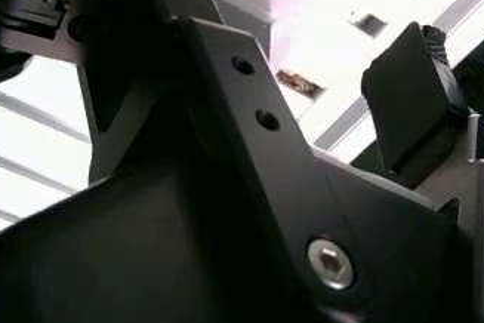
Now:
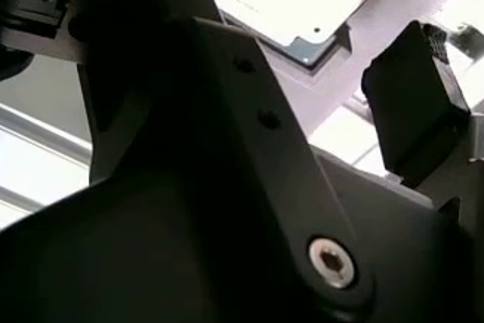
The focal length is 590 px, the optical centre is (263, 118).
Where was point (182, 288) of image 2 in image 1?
on the gripper
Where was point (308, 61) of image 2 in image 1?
out of view
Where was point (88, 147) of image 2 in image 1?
hidden
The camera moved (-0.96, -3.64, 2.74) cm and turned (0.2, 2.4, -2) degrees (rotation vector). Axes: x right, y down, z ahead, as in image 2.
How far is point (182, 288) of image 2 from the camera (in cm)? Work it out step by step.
Same point in image 1: it moves with the camera, so can't triangulate
Depth ≈ 6.7 cm
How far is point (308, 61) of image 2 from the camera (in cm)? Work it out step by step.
Same point in image 1: out of view, so can't triangulate
Depth ≈ 17.3 cm
